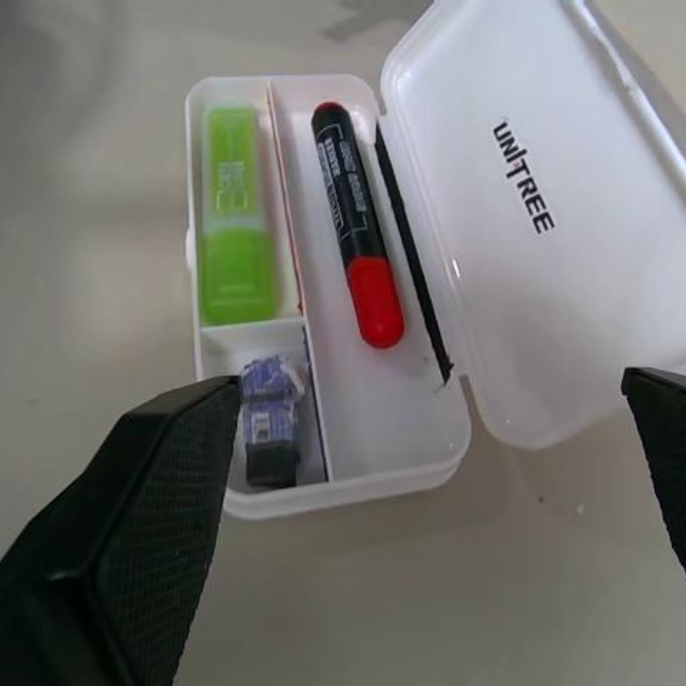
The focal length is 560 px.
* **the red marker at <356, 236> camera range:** 0.218 metres
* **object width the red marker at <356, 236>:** 0.017 metres
